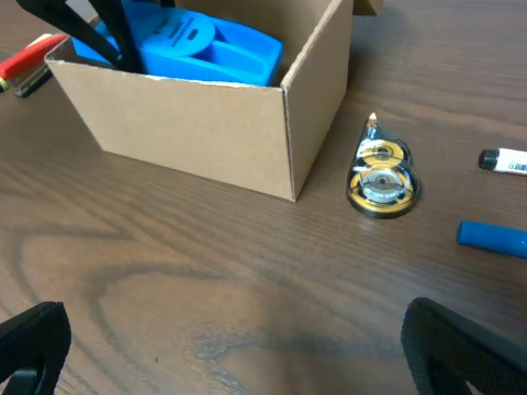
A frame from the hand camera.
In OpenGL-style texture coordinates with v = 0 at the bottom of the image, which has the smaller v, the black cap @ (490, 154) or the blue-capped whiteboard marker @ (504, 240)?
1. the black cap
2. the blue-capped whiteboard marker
2
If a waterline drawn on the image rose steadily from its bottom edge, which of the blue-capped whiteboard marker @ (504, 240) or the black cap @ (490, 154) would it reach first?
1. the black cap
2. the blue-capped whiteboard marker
2
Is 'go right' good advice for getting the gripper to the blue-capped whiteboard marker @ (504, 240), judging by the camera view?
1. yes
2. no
1
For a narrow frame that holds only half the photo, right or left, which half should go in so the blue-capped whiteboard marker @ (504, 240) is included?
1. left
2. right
2
